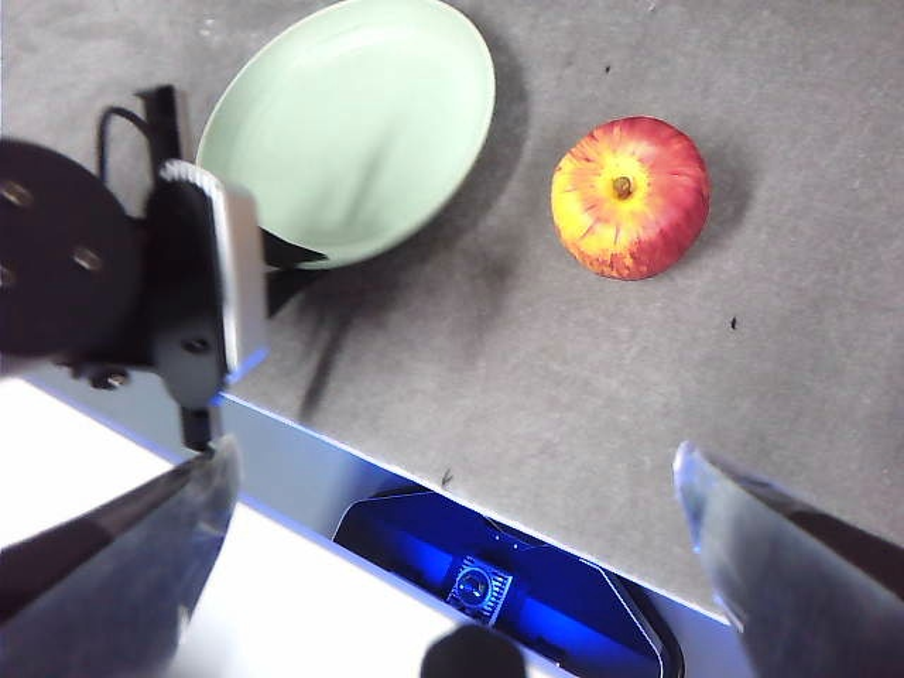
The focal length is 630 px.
- alignment offset from the gripper axis to the apple: Right by 2.9 inches, up by 1.1 inches
- horizontal and vertical fingertip correction for the green plate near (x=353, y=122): Left by 2.8 inches, up by 2.1 inches
- the apple range from camera: 10.9 inches
- TCP to the green plate along tool axis: 12.9 inches
